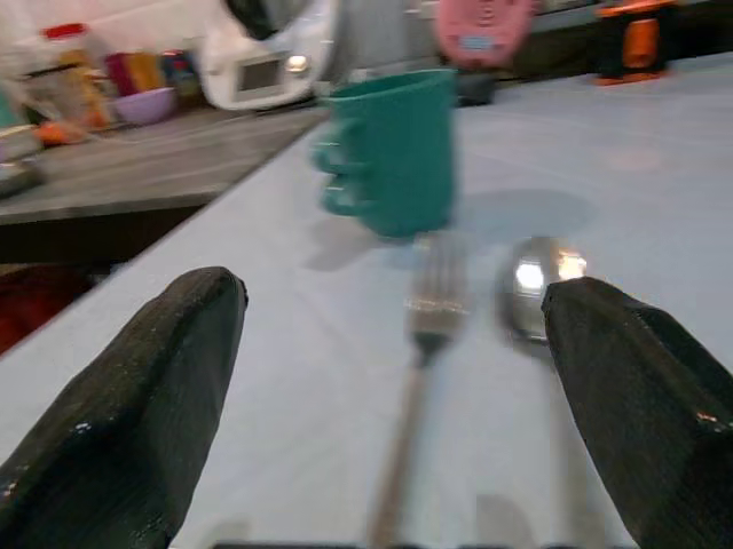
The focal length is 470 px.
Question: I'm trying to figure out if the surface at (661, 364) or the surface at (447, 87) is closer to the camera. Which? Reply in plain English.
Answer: Going with the surface at (661, 364).

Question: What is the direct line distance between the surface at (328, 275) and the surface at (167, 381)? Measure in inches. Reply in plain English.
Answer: My estimate is 8.6 inches.

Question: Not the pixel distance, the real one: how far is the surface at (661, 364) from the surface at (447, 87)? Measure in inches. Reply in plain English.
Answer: I'd say 9.1 inches.

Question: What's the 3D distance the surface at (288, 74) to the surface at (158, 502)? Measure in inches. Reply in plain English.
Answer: 34.4 inches or so.

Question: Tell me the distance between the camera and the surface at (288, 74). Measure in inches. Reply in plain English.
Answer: 33.1 inches, roughly.

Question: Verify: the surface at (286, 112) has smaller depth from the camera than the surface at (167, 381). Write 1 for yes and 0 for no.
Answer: 0

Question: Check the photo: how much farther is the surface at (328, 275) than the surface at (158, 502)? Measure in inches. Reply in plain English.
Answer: About 8.6 inches further away.

